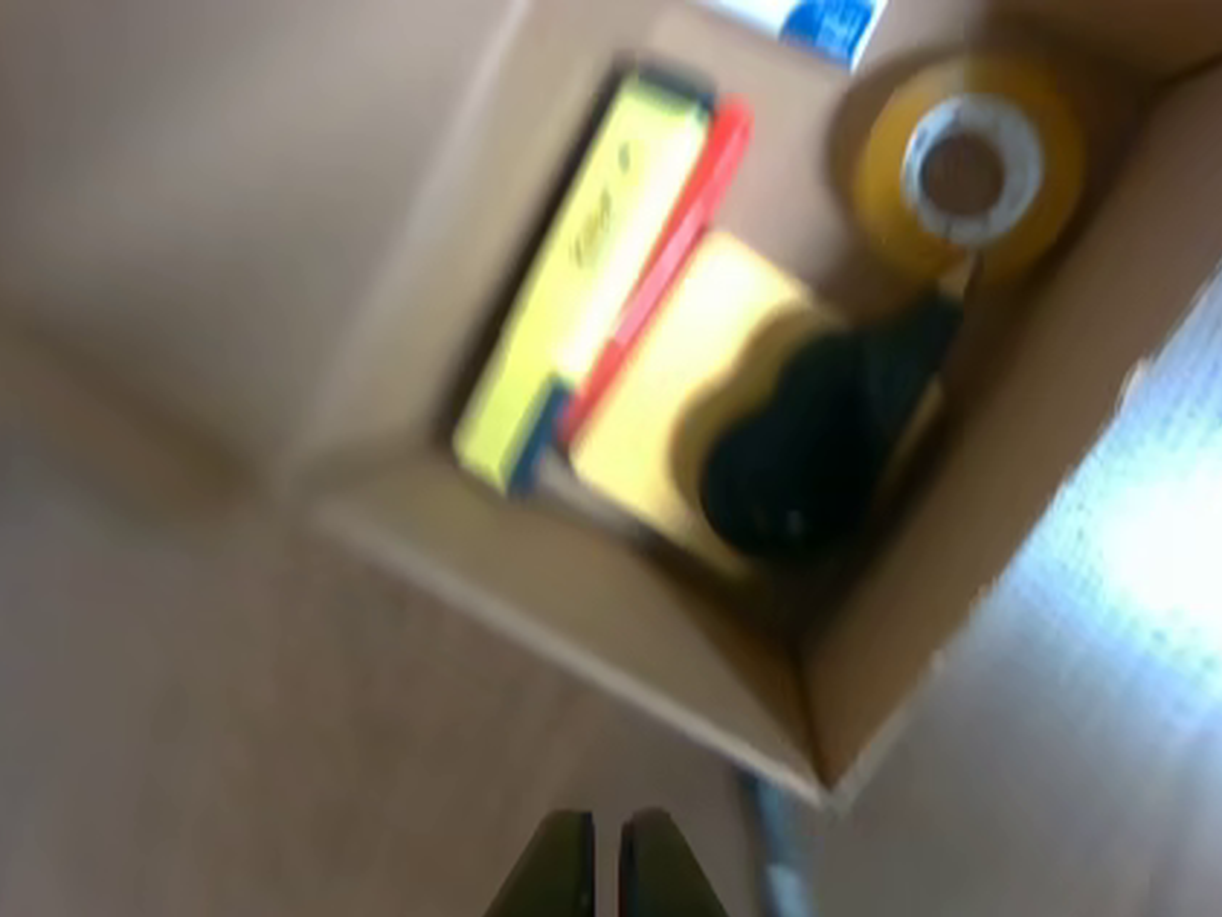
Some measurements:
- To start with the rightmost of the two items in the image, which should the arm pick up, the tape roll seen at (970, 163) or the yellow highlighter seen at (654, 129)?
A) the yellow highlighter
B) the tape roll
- B
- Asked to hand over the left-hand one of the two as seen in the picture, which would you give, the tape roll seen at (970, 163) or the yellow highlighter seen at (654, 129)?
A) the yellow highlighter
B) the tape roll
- A
